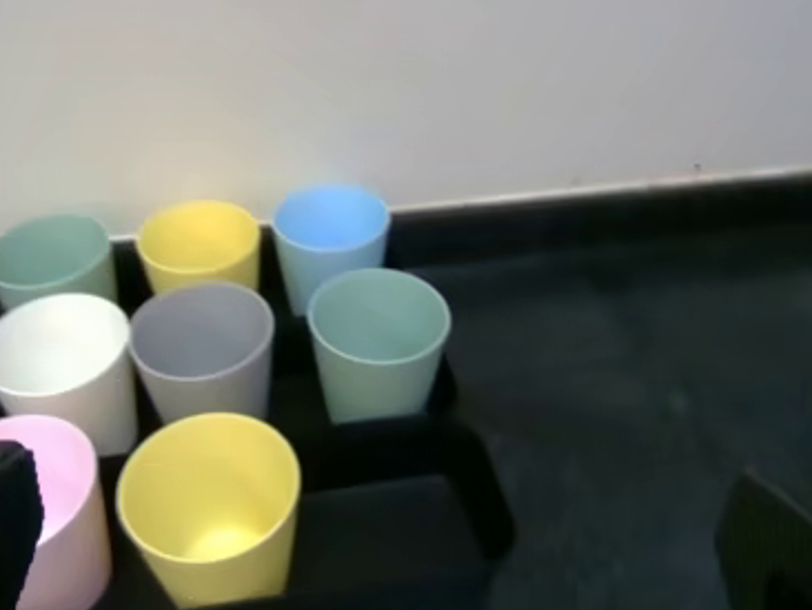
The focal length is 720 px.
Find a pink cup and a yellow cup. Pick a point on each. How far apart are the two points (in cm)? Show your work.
Pink cup: at (69, 533), depth ≈ 29.2 cm
Yellow cup: at (207, 511), depth ≈ 35.2 cm
Difference in the image plane ≈ 4.6 cm
Depth difference = 35.2 - 29.2 = 6.0 cm
Straight-line distance = sqrt(difference in the image plane^2 + depth difference^2) = sqrt(4.6^2 + 6.0^2) = 7.6 cm
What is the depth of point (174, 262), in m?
0.455
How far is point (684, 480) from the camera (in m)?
0.411
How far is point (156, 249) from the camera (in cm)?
44.9
